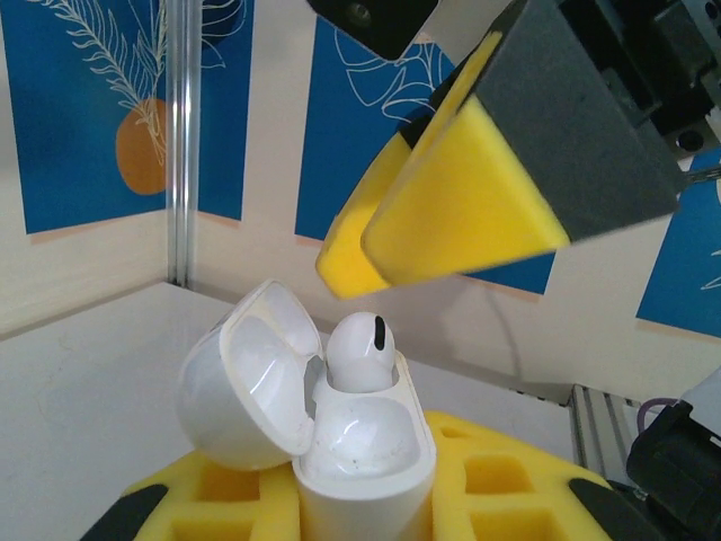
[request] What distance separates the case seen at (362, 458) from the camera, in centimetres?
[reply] 6.3 cm.
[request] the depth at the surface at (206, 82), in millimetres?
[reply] 764 mm.
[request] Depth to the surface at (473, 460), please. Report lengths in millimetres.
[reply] 71 mm.
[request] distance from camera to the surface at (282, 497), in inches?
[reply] 2.4 in.
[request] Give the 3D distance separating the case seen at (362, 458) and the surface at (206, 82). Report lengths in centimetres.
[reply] 82.8 cm.
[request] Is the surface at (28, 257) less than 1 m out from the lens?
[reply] Yep.
